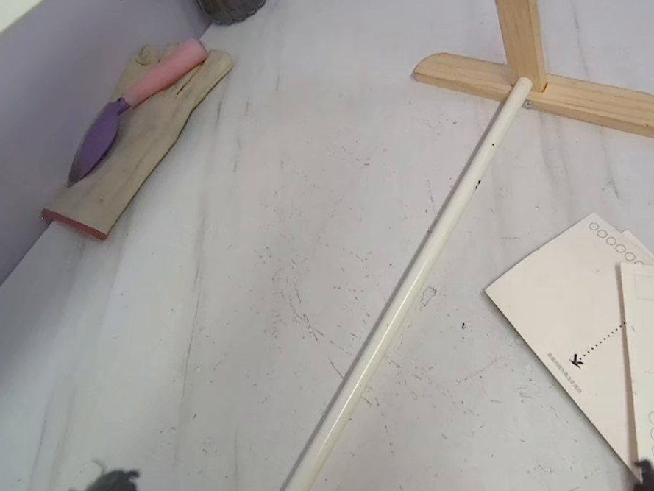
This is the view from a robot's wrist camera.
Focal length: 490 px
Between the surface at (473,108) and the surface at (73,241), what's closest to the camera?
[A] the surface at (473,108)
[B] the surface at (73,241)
[A]

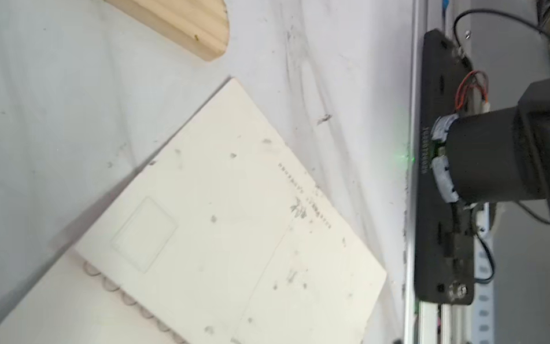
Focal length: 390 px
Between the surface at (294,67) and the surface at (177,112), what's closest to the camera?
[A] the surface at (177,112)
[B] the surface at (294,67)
[A]

